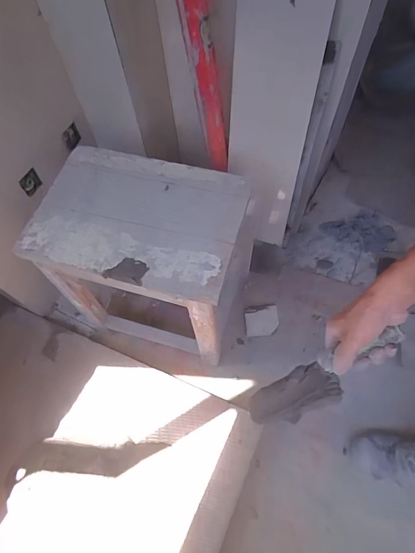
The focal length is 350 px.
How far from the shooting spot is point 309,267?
3.302 feet

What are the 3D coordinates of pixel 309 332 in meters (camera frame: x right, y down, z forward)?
(0.267, 0.147, 0.911)

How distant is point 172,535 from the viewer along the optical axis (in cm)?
68.0

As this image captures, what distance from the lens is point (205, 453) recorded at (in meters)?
0.742

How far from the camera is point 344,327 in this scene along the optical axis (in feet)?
1.492

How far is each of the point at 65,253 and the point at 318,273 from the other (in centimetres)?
69.5

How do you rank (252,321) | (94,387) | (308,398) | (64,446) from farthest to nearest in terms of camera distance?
(252,321)
(94,387)
(64,446)
(308,398)

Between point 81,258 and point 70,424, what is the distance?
1.452ft

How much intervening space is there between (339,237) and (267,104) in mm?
457

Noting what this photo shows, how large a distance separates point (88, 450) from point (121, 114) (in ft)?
2.412

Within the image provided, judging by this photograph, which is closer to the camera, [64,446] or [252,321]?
[64,446]

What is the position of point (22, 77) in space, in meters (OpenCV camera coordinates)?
(-0.365, -0.393, 0.687)

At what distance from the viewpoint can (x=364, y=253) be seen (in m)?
1.008

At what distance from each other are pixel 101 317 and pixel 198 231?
386mm

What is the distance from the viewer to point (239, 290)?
0.963 metres

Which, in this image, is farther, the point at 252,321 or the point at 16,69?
the point at 252,321

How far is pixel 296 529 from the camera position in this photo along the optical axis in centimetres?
73.3

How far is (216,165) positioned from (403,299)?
1.685 feet

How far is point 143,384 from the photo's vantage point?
32.47 inches

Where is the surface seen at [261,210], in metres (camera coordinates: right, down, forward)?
(0.177, -0.216, 1.135)

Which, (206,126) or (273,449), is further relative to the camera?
(273,449)

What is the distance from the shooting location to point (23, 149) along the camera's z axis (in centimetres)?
76.5

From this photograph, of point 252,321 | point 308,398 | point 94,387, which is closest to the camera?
point 308,398
